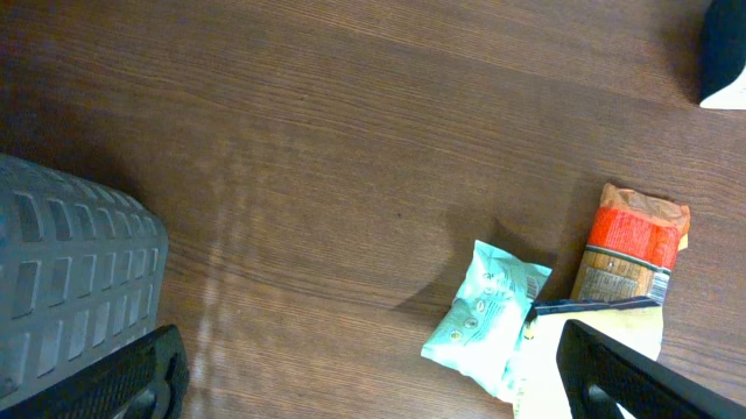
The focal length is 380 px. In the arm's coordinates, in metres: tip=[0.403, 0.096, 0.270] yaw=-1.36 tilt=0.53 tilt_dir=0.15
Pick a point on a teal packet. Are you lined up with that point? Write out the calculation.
Teal packet: pixel (472, 342)
Spot straight below the gripper: (362, 265)
Gap right in the image ≈ 0.097 m
Gap up in the image ≈ -0.066 m
Image right, in the arm's axes = (cos(yaw), sin(yaw)) = (cos(-1.36), sin(-1.36)) = (0.209, -0.978)
Image up, in the arm's axes = (-sin(yaw), cos(yaw)) = (0.978, 0.209)
Move = gap right × image right + gap up × image up = 0.097 × (0.209, -0.978) + (-0.066) × (0.978, 0.209) = (-0.044, -0.109) m
Goal = tip + move = (0.403, 0.096) + (-0.044, -0.109) = (0.359, -0.013) m
Distance to move = √((-0.044)² + (-0.109)²) = 0.118 m
Lined up (within 0.02 m)? 0.118 ≥ 0.02, so no
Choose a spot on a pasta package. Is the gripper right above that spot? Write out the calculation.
Pasta package: pixel (641, 226)
Spot straight below the gripper: (362, 265)
Gap right in the image ≈ 0.262 m
Gap up in the image ≈ 0.039 m
Image right, in the arm's axes = (cos(yaw), sin(yaw)) = (cos(-1.36), sin(-1.36)) = (0.209, -0.978)
Image up, in the arm's axes = (-sin(yaw), cos(yaw)) = (0.978, 0.209)
Move = gap right × image right + gap up × image up = 0.262 × (0.209, -0.978) + 0.039 × (0.978, 0.209) = (0.093, -0.248) m
Goal = tip + move = (0.403, 0.096) + (0.093, -0.248) = (0.496, -0.152) m
Distance to move = √(0.093² + (-0.248)²) = 0.265 m
Lined up (within 0.02 m)? 0.265 ≥ 0.02, so no
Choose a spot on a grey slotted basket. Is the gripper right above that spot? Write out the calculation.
Grey slotted basket: pixel (84, 242)
Spot straight below the gripper: (362, 265)
Gap right in the image ≈ -0.170 m
Gap up in the image ≈ 0.023 m
Image right, in the arm's axes = (cos(yaw), sin(yaw)) = (cos(-1.36), sin(-1.36)) = (0.209, -0.978)
Image up, in the arm's axes = (-sin(yaw), cos(yaw)) = (0.978, 0.209)
Move = gap right × image right + gap up × image up = -0.170 × (0.209, -0.978) + 0.023 × (0.978, 0.209) = (-0.013, 0.171) m
Goal = tip + move = (0.403, 0.096) + (-0.013, 0.171) = (0.390, 0.267) m
Distance to move = √((-0.013)² + 0.171²) = 0.171 m
Lined up (within 0.02 m)? 0.171 ≥ 0.02, so no
